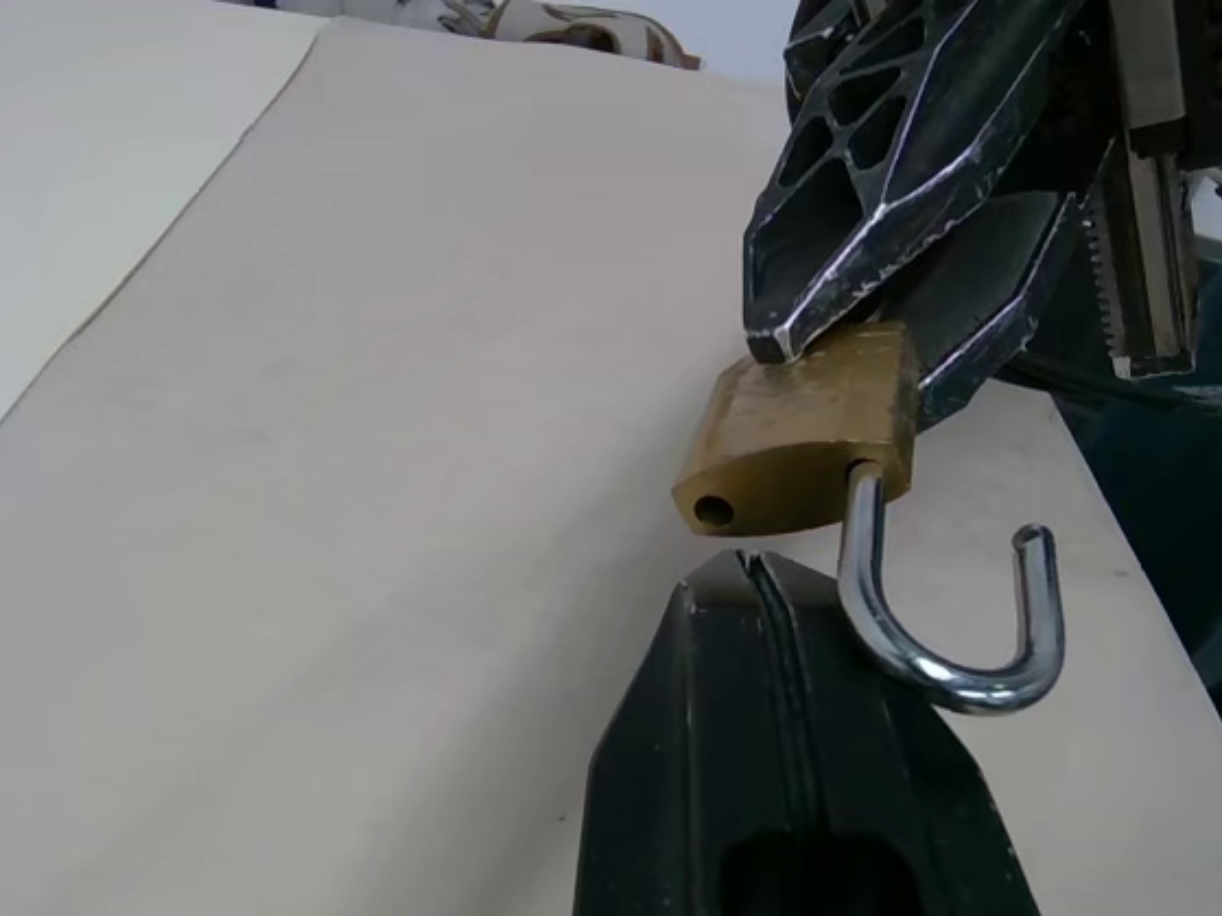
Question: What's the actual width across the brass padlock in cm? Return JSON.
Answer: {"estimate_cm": 2.4}

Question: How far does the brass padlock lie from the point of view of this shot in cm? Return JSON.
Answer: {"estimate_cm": 8.5}

